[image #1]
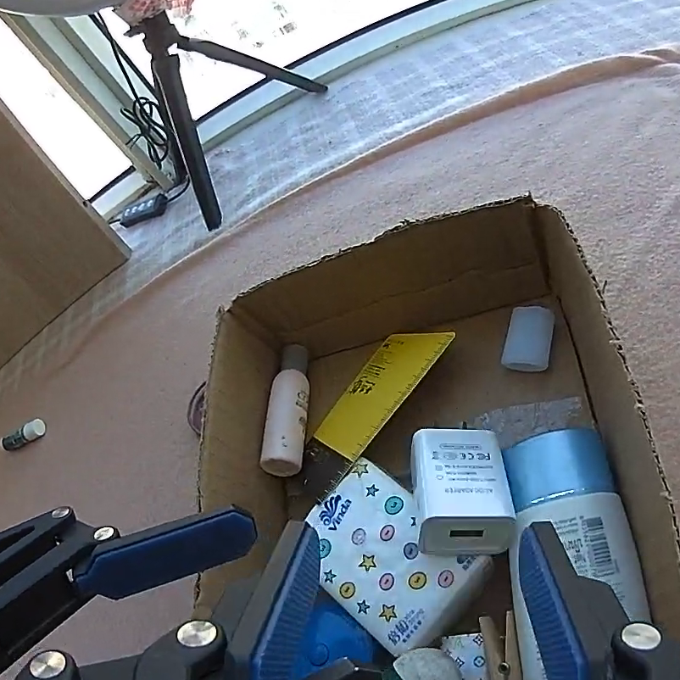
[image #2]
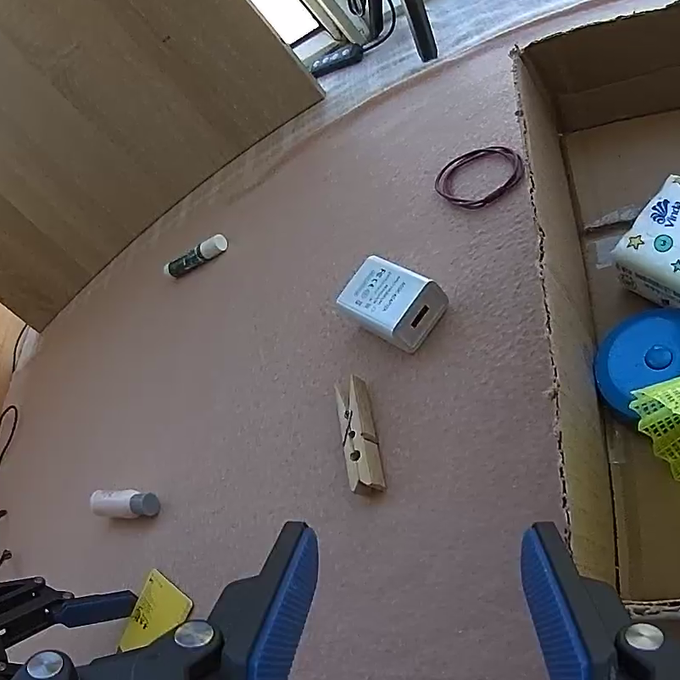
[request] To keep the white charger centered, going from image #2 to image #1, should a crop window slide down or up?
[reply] Down.
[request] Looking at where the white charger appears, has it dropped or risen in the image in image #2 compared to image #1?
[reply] Risen.
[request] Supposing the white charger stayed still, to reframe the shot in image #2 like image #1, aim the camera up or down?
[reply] Up.
